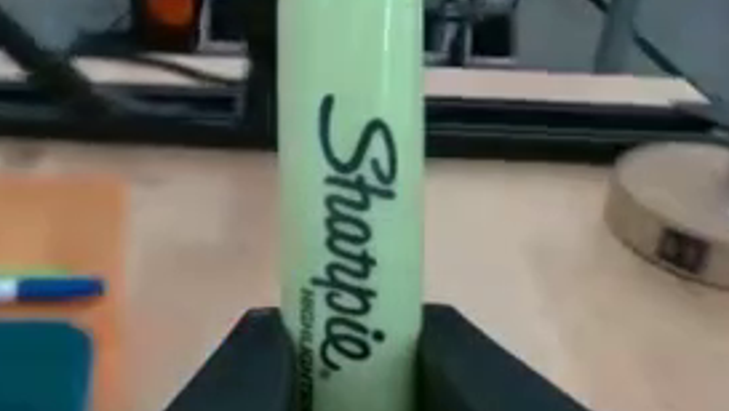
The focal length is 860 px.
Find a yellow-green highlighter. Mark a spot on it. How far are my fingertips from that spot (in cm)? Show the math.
Where the fingertips would meet: pixel (337, 339), depth ≈ 10.9 cm
Yellow-green highlighter: pixel (343, 113), depth ≈ 8.5 cm
Forward = object depth - fingertip depth = 8.5 - 10.9 = -2.4 cm
Right of the fingertips ≈ -0.2 cm
Down from the fingertips ≈ -2.6 cm
Total distance = √(forward² + right² + down²) = √((-2.4)² + (-0.2)² + (-2.6)²) = 3.5 cm
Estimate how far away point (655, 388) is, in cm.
42.7
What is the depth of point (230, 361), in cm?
8.7
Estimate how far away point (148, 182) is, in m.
0.595
